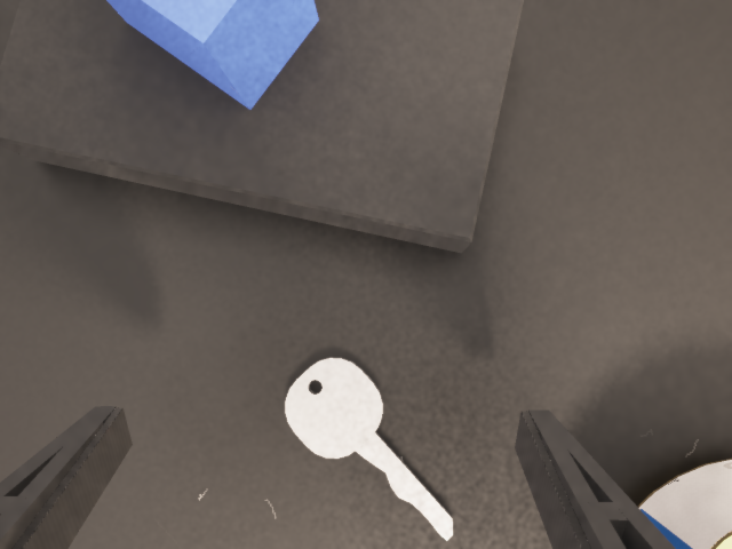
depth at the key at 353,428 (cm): 13.0
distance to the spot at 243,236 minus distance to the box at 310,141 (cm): 2.0
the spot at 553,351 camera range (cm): 13.1
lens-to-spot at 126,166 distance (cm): 12.3
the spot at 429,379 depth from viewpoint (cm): 13.2
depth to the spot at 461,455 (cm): 13.0
